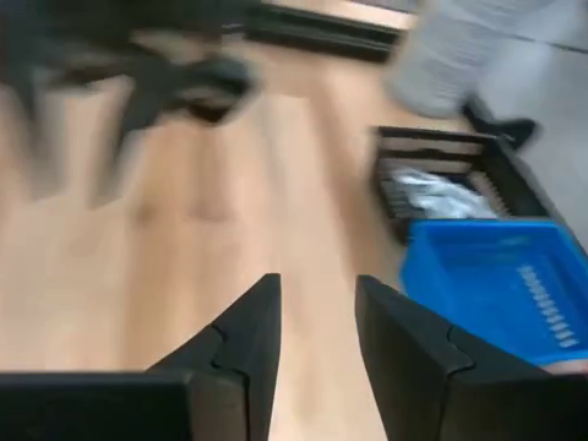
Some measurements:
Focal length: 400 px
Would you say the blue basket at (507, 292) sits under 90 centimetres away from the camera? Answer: Yes
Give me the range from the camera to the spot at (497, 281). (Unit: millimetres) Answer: It's about 375 millimetres away.
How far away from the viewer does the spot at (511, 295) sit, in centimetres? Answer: Estimated at 36.8 centimetres.
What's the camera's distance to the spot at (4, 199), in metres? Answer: The camera is 0.287 metres from the spot at (4, 199).
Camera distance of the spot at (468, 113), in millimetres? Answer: 532 millimetres or so.
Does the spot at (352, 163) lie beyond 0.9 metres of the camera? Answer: No
